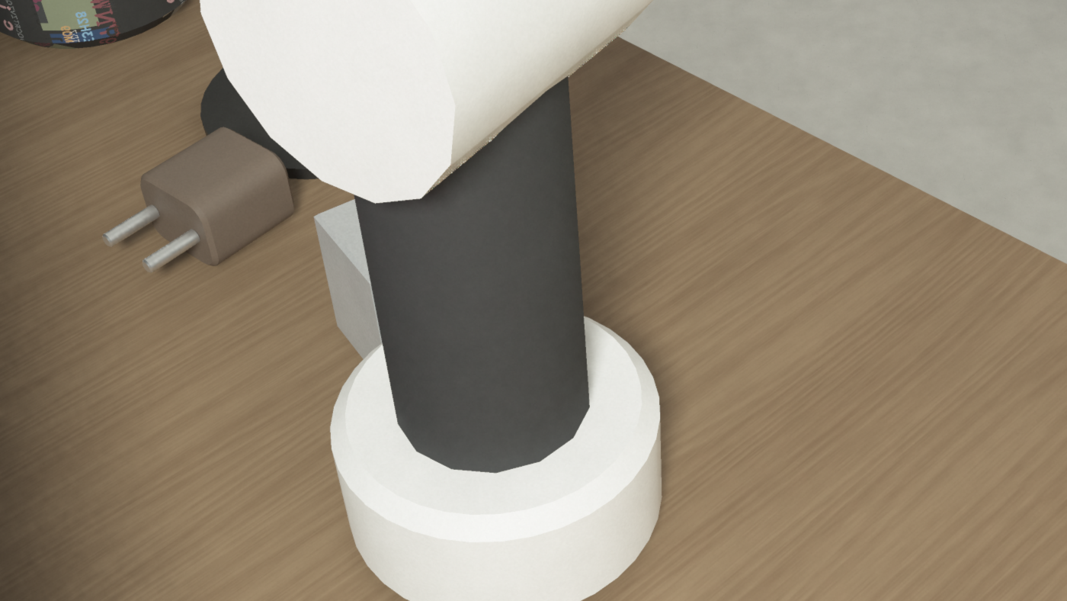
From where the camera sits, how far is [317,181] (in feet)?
1.502

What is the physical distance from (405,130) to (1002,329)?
0.208 metres

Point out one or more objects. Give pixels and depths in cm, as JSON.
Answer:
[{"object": "plug", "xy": [211, 200], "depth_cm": 41.6}]

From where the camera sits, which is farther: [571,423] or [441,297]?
[571,423]

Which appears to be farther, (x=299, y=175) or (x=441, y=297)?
(x=299, y=175)

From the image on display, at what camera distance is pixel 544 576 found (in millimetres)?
316

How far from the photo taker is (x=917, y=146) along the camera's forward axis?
1978 mm

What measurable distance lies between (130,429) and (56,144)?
0.142 m

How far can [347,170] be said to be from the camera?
258 mm

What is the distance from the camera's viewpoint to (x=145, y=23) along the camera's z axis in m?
0.525

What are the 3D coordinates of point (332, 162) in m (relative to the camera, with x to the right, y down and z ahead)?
(-0.035, -0.024, 0.259)

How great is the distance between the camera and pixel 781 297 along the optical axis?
1.321 ft

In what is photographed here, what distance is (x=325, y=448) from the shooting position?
0.372 metres

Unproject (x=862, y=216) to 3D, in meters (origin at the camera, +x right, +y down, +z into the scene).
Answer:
(0.095, -0.024, 0.426)

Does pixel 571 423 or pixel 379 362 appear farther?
pixel 379 362

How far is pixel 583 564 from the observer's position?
0.319 m

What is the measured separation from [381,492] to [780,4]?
2065 mm

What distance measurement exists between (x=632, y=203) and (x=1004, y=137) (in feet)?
5.464
